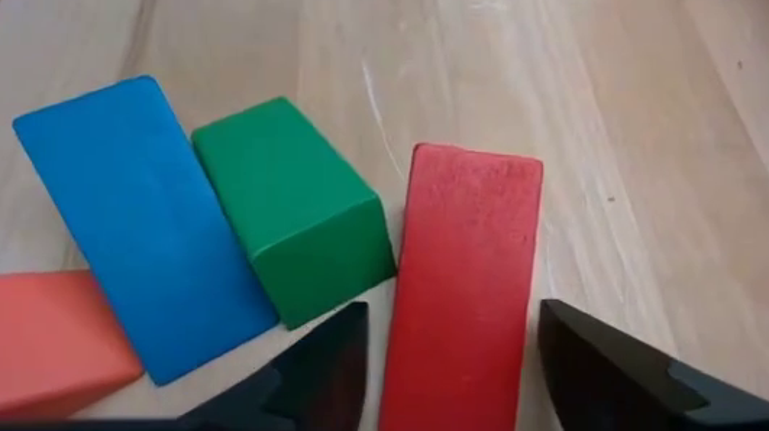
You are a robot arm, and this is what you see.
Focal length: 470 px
- Switching this landscape shot to portrait by rotating it 90 degrees to the left, is the red block at (449, 407) above or below the green block at (300, 206)?
- above
- Assuming the lens faces north, is the green block at (300, 206) east or west of the red block at (449, 407)?
- west
- Would lifting the blue block at (104, 141) straight up in the picture leave it on the left side of the image?
- yes
- Suppose a haze effect is added that grows stronger toward the bottom of the picture; which of the blue block at (104, 141) or the green block at (300, 206) looks hazier?
- the green block
